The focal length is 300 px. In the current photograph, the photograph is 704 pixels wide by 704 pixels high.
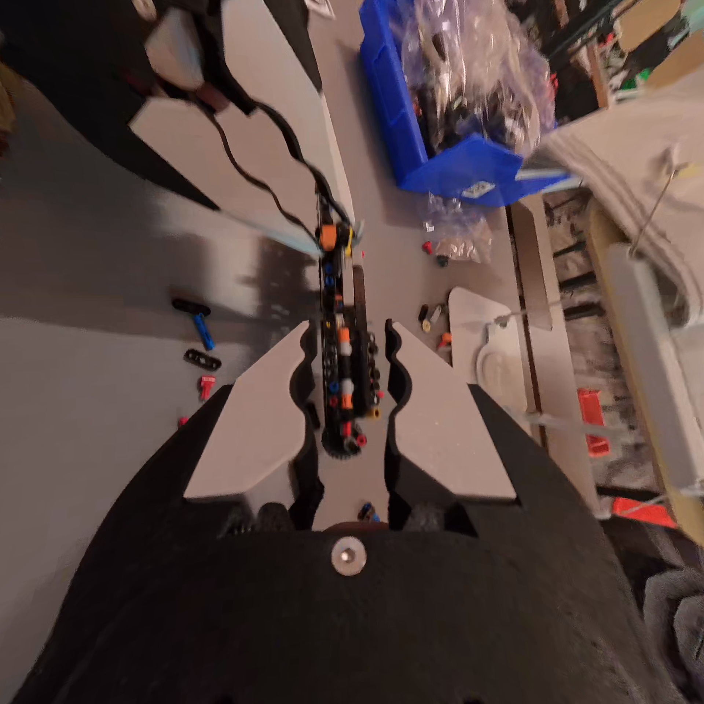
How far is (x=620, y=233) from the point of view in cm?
25.1

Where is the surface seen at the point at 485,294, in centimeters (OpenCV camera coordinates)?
(19.7, -8.4, 43.8)

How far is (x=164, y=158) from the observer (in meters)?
0.121

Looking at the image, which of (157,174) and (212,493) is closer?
(212,493)

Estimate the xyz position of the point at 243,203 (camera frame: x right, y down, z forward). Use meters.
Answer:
(-0.053, -0.072, 0.143)

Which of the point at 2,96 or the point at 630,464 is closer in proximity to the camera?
the point at 2,96

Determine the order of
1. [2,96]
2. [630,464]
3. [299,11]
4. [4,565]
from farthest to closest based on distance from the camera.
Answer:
1. [630,464]
2. [2,96]
3. [4,565]
4. [299,11]

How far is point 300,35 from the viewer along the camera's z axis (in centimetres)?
11.5

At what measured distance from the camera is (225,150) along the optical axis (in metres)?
0.128

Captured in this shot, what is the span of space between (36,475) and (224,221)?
193mm

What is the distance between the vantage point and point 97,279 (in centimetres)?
17.9

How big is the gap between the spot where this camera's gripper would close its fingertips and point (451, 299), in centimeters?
26.6

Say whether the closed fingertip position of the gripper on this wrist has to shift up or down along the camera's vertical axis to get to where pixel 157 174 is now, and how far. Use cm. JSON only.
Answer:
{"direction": "up", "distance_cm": 5.9}

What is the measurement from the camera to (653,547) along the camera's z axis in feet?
1.325

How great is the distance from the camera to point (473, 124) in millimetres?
308

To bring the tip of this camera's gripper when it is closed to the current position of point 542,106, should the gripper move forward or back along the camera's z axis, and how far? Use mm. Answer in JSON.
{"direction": "forward", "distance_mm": 264}

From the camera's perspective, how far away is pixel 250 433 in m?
0.076

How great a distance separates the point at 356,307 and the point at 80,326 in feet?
0.527

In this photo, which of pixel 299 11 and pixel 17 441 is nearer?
pixel 299 11

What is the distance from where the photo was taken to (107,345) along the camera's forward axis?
176mm

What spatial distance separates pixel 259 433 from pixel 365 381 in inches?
4.05

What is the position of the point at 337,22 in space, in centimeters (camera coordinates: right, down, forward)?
(-1.8, -39.6, 35.5)

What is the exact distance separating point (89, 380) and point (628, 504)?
10.524ft

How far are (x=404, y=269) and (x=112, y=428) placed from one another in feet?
0.980

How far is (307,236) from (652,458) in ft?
1.112

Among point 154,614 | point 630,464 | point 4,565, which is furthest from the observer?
point 630,464

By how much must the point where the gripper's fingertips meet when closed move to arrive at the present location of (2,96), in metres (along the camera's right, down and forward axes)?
(-0.492, -0.344, 0.262)
